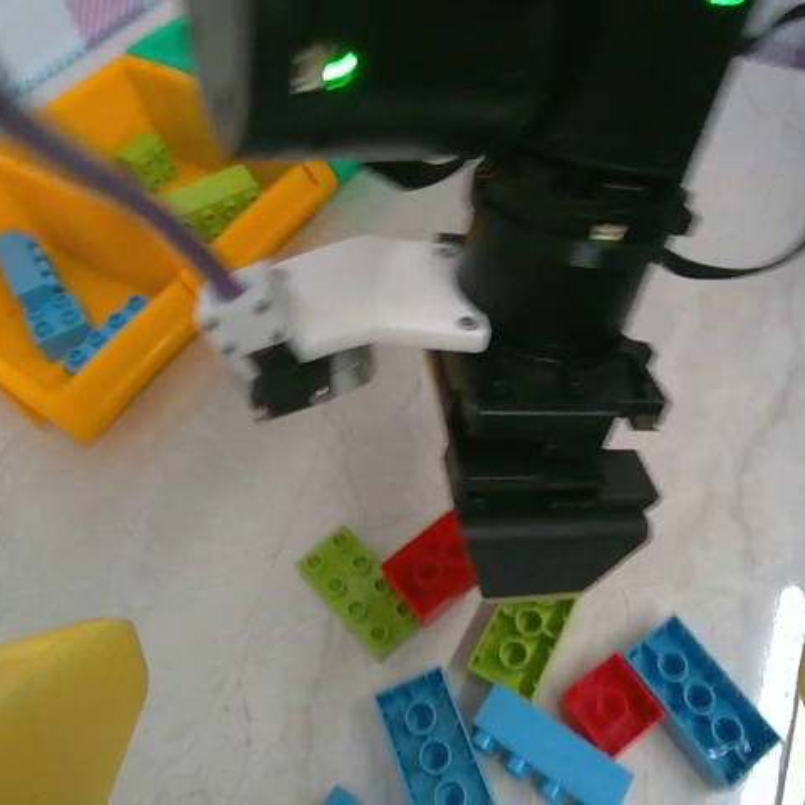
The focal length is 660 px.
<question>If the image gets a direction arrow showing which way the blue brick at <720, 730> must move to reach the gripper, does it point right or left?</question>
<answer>Left</answer>
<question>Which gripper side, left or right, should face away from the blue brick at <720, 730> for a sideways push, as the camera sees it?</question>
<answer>Left</answer>
